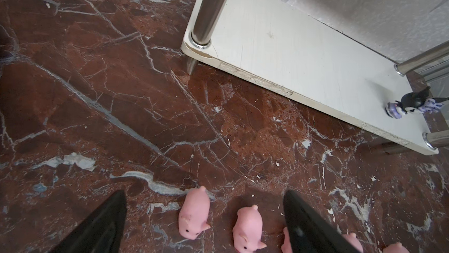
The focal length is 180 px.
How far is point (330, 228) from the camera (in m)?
0.067
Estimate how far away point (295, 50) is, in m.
0.296
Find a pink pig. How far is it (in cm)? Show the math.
Location: (248, 228)
Edges: (233, 233), (262, 228)
Size in the image = sqrt((262 - 233)^2 + (233 - 228)^2) = 29 px
Actual size: about 3.4 cm
Distance = focal length * actual size / size in the image = 180 * 3.4 / 29 = 21.1 cm
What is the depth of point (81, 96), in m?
0.218
